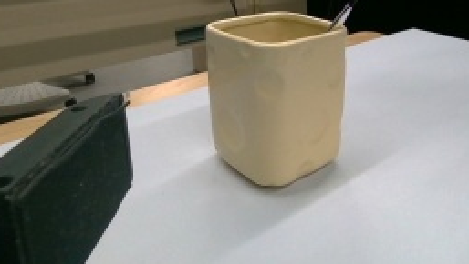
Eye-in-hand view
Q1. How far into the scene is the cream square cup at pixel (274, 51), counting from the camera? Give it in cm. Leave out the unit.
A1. 23.8

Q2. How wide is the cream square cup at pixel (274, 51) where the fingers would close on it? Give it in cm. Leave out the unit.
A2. 9.7

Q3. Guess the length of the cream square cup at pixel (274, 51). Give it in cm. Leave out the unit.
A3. 13.7

